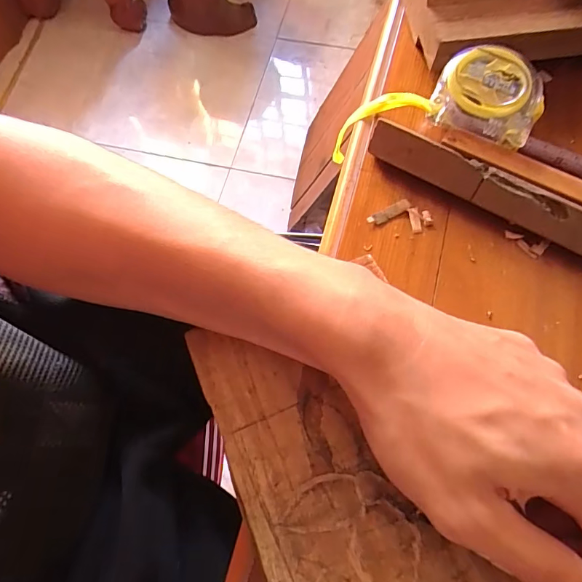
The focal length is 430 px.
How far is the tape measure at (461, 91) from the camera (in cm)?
31.1
